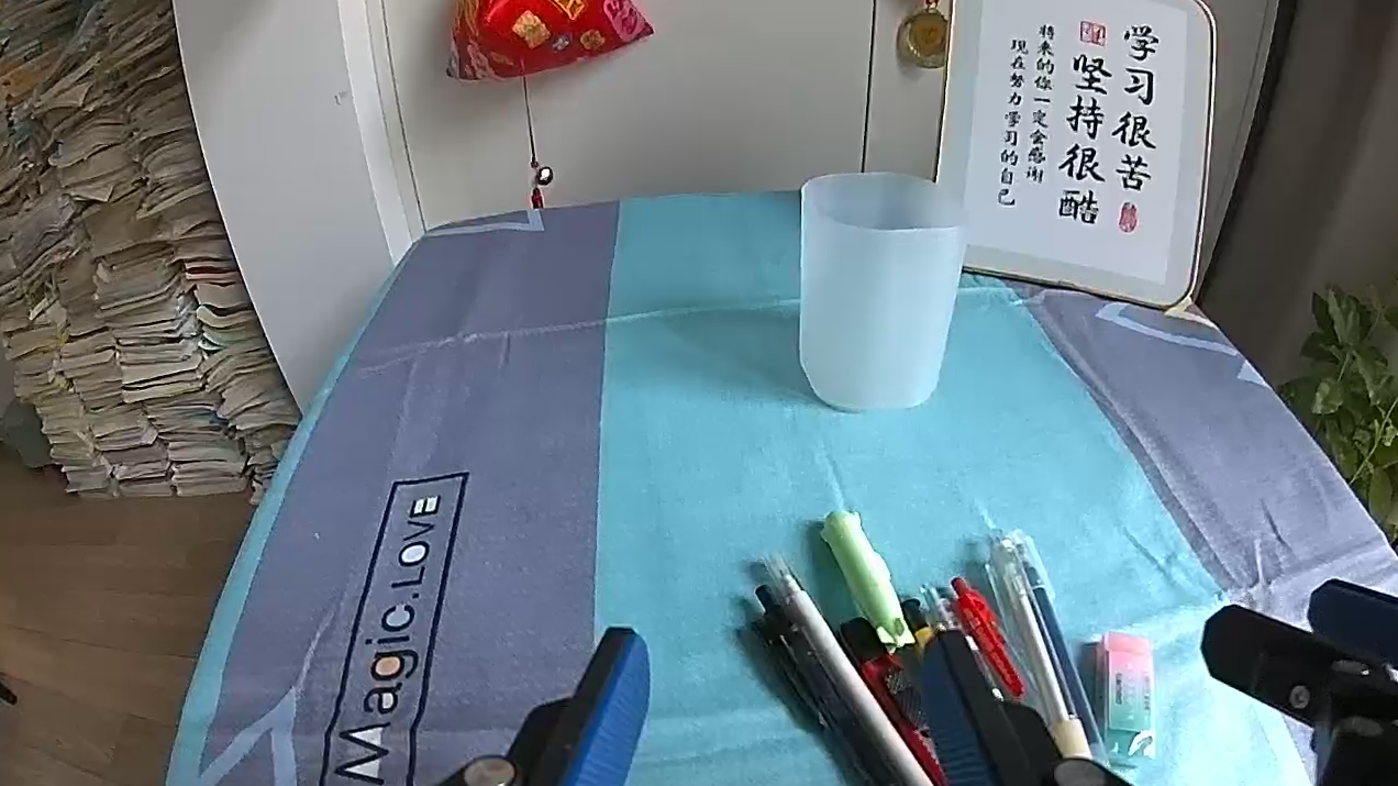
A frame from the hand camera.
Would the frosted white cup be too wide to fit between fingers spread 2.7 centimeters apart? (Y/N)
Y

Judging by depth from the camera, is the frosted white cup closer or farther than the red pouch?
closer

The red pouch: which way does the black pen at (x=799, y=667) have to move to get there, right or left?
left

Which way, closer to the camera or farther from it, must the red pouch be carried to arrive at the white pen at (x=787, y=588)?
closer

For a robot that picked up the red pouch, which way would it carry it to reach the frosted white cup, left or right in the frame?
right

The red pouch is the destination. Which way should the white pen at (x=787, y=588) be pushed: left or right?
left

